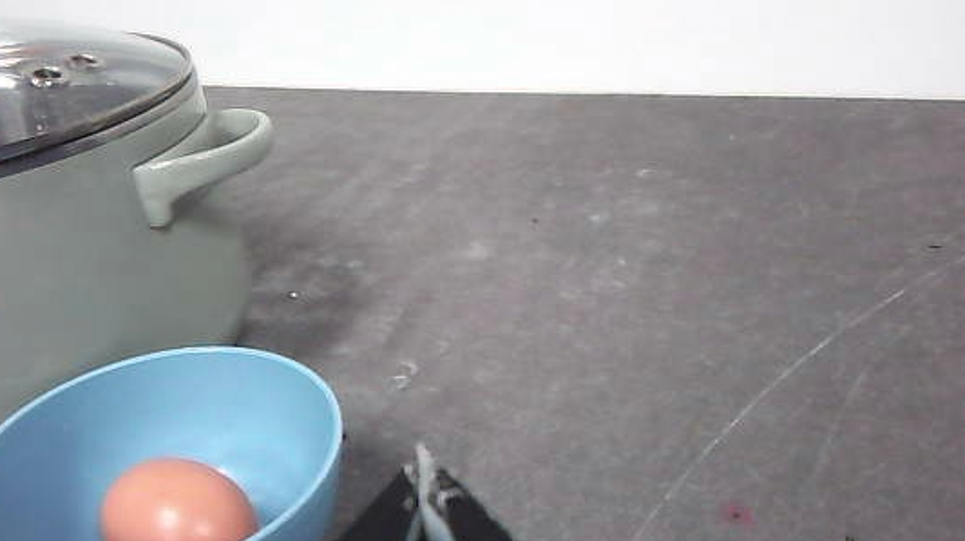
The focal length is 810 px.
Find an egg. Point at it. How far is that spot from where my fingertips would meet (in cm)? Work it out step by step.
Where the fingertips would meet: at (424, 488), depth ≈ 13.4 cm
Egg: at (176, 512), depth ≈ 26.5 cm
Forward = object depth - fingertip depth = 26.5 - 13.4 = 13.1 cm
Right of the fingertips ≈ -8.1 cm
Down from the fingertips ≈ 3.3 cm
Total distance = sqrt(forward^2 + right^2 + down^2) = sqrt(13.1^2 + (-8.1)^2 + 3.3^2) = 15.8 cm
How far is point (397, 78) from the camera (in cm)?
84.4
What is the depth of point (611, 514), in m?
0.304
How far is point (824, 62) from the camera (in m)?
0.700
